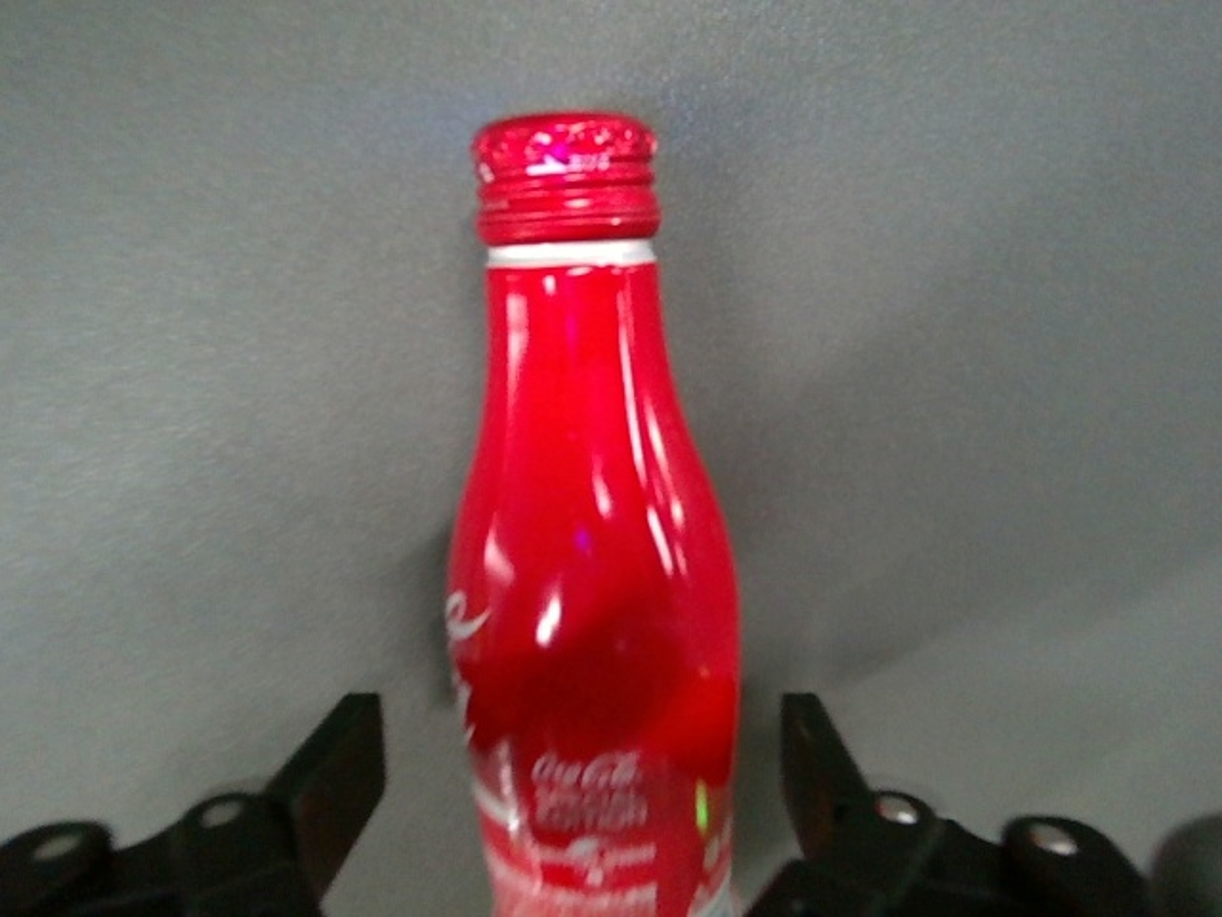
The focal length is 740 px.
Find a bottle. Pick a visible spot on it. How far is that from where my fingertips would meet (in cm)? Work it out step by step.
Where the fingertips would meet: at (573, 712), depth ≈ 15.5 cm
Bottle: at (592, 606), depth ≈ 11.6 cm
Forward = object depth - fingertip depth = 11.6 - 15.5 = -3.9 cm
Right of the fingertips ≈ 0.6 cm
Down from the fingertips ≈ -3.0 cm
Straight-line distance = √(forward² + right² + down²) = √((-3.9)² + 0.6² + (-3.0)²) = 5.0 cm
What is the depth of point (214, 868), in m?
0.088
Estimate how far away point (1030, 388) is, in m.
0.152
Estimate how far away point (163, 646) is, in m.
0.152
